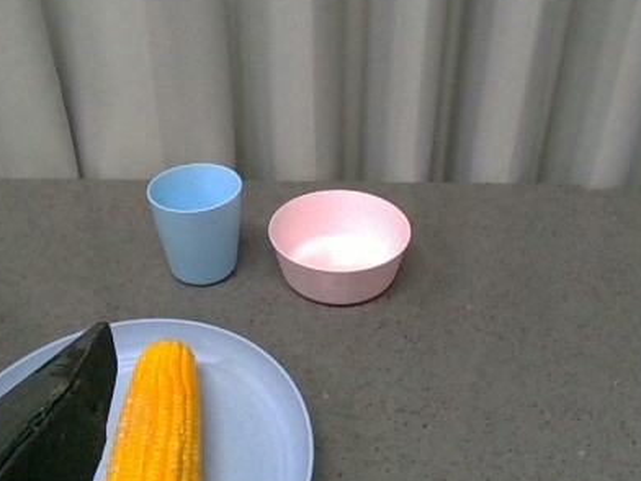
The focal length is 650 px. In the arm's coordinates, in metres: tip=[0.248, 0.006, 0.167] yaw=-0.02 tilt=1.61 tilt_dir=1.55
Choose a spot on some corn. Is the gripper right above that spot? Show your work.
Corn: at (156, 455)
Spot straight below the gripper: below the picture
Gap right in the picture ~ -0.098 m
Gap up in the picture ~ 0.167 m
Picture right, in the arm's axes = (cos(yaw), sin(yaw)) = (cos(-0.02), sin(-0.02)) = (1.000, -0.020)
Picture up, in the arm's axes = (-sin(yaw), cos(yaw)) = (0.020, 1.000)
Move = gap right * picture right + gap up * picture up = -0.098 * (1.000, -0.020) + 0.167 * (0.020, 1.000) = (-0.095, 0.169) m
New position = tip + move = (0.248, 0.006) + (-0.095, 0.169) = (0.153, 0.175) m
Length of the move = sqrt((-0.095)**2 + 0.169**2) = 0.194 m
Lined up (within 0.02 m)? 0.194 >= 0.02, so no
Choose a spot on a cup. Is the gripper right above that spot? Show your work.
Cup: at (197, 221)
Spot straight below the gripper: below the picture
Gap right in the picture ~ -0.104 m
Gap up in the picture ~ 0.363 m
Picture right, in the arm's axes = (cos(yaw), sin(yaw)) = (cos(-0.02), sin(-0.02)) = (1.000, -0.020)
Picture up, in the arm's axes = (-sin(yaw), cos(yaw)) = (0.020, 1.000)
Move = gap right * picture right + gap up * picture up = -0.104 * (1.000, -0.020) + 0.363 * (0.020, 1.000) = (-0.097, 0.365) m
New position = tip + move = (0.248, 0.006) + (-0.097, 0.365) = (0.151, 0.371) m
Length of the move = sqrt((-0.097)**2 + 0.365**2) = 0.378 m
Lined up (within 0.02 m)? 0.378 >= 0.02, so no
